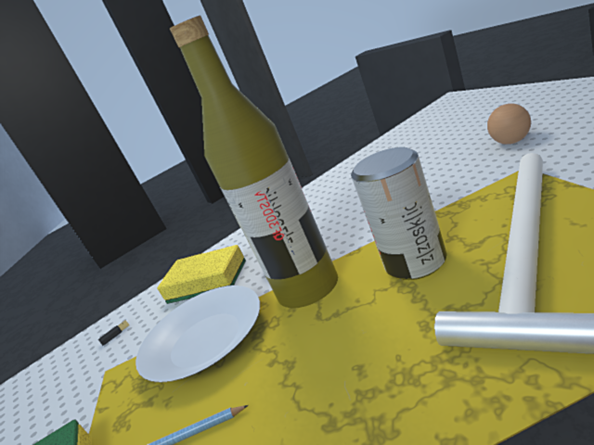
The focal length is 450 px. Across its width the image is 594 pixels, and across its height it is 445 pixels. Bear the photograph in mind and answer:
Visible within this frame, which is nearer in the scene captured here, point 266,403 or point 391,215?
point 266,403

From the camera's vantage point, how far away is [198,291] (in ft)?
1.943

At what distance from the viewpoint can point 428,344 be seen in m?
0.369

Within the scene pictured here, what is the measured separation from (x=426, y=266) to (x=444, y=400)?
14.8 centimetres

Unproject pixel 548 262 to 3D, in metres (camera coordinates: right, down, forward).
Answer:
(0.225, 0.036, 0.398)

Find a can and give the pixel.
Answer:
(400, 212)

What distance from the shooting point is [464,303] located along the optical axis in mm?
394

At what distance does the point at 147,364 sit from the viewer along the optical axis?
0.471 meters

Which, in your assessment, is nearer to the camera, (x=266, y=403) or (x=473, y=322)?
(x=473, y=322)

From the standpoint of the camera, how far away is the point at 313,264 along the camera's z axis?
0.468 m

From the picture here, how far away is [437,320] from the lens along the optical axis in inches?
13.85

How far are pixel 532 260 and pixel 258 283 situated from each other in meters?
0.317

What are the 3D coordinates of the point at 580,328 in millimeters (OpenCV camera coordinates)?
(189, 71, 297)

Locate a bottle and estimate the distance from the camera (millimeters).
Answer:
(257,178), 421 millimeters

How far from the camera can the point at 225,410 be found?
0.381m

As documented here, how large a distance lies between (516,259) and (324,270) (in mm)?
188

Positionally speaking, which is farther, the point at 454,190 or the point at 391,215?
the point at 454,190

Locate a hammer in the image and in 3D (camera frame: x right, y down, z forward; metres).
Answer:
(520, 291), at (0.174, 0.054, 0.346)

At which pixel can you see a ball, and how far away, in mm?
[509, 123], 606 mm

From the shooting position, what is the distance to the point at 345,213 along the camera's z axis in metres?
0.648

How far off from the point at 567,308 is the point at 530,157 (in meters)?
0.240
